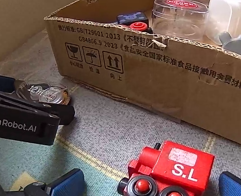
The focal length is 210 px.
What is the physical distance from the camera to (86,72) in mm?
212

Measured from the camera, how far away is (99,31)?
0.164 metres

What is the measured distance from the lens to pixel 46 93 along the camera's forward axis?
21.0 centimetres

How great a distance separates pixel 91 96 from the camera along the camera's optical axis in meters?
0.219

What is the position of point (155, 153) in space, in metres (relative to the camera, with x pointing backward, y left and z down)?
(-0.132, -0.022, 0.036)

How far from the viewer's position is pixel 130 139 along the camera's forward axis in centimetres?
17.4

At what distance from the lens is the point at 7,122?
0.108m

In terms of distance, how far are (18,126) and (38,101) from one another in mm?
96

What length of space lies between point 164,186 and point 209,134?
76mm

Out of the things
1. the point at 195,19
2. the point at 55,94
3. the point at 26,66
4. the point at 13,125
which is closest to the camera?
the point at 13,125

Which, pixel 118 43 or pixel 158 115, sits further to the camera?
pixel 158 115

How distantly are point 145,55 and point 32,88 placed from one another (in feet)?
0.452

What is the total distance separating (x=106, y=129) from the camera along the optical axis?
184 millimetres

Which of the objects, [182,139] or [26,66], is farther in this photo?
[26,66]

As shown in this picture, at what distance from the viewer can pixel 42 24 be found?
0.380m

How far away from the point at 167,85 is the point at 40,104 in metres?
0.098

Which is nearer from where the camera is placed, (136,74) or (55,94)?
(136,74)

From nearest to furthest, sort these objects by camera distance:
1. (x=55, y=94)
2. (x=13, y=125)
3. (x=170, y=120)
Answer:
(x=13, y=125), (x=170, y=120), (x=55, y=94)

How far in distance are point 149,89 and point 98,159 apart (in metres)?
0.071

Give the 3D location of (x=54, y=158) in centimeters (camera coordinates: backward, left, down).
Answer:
(-16.7, 5.7, 5.0)

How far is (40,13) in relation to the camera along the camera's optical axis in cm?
36.6

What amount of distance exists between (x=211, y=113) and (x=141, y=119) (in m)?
0.064

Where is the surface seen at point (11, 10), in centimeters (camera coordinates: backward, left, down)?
(-31.0, 19.6, -15.7)
